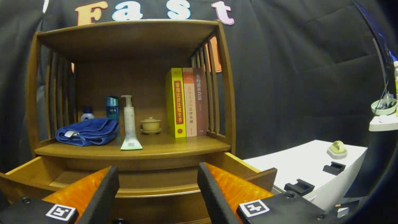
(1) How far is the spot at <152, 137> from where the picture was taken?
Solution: 602 mm
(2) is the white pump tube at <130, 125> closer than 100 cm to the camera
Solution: yes
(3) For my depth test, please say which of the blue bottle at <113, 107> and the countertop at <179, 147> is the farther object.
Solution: the blue bottle
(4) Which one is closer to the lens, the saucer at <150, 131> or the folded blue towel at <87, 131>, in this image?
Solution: the folded blue towel
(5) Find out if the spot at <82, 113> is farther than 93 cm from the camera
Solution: no
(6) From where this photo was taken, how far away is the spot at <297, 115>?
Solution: 1156 mm
